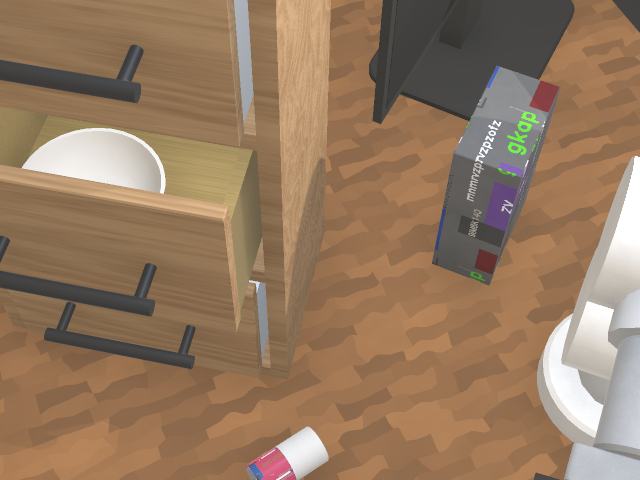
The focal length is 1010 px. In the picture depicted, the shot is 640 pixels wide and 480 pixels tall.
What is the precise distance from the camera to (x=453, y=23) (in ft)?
3.524

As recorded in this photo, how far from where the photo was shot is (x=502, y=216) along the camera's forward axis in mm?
854

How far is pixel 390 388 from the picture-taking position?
0.886m

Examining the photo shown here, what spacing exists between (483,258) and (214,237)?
0.365 meters

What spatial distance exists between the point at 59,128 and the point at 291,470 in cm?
33.3

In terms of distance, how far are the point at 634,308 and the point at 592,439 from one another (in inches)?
9.22

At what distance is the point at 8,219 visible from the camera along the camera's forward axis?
2.138 feet

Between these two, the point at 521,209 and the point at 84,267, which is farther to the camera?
the point at 521,209

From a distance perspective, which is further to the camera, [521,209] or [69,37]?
[521,209]

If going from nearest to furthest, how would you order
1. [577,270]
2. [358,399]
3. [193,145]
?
[193,145], [358,399], [577,270]

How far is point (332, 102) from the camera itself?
1068 millimetres

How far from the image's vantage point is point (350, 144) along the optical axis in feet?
3.401

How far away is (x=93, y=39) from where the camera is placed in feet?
1.819

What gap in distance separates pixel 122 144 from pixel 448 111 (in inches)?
15.91

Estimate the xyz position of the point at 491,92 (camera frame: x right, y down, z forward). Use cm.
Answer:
(14.5, -12.4, 85.3)

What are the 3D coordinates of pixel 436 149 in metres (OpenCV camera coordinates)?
(0.119, -0.093, 1.034)

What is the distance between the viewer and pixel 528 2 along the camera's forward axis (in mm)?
1140
